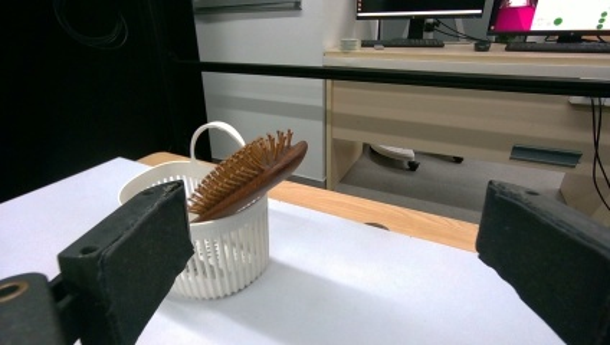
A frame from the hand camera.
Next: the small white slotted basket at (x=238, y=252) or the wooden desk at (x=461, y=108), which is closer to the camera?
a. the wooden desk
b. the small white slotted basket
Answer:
b.
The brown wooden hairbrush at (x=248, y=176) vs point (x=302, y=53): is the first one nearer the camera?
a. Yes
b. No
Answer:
a.
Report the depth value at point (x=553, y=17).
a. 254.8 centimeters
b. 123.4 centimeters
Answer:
b.
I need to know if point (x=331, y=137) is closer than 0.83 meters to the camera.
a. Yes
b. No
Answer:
b.
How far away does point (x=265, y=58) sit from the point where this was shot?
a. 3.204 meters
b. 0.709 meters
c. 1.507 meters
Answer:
c.
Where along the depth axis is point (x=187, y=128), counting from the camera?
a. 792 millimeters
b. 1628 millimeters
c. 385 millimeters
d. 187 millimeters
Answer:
b.
